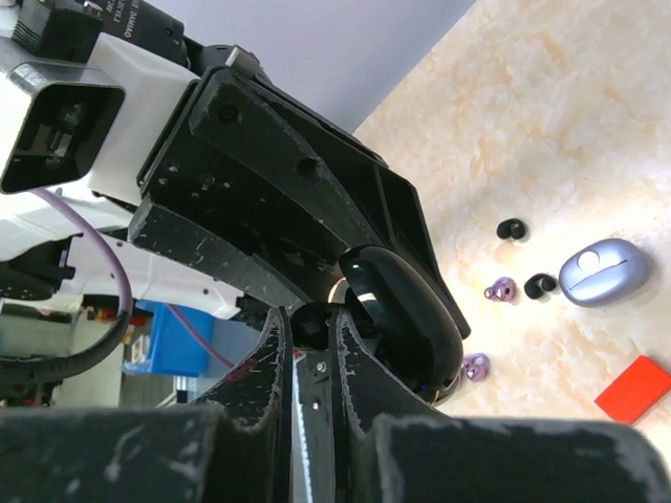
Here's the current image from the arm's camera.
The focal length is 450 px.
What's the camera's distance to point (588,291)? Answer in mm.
Estimated at 359 millimetres.
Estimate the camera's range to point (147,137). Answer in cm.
Its depth is about 17.1 centimetres.
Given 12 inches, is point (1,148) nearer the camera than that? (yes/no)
Yes
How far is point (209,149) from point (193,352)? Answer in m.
They're about 0.793 metres apart.
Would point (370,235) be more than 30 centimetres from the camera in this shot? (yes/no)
No
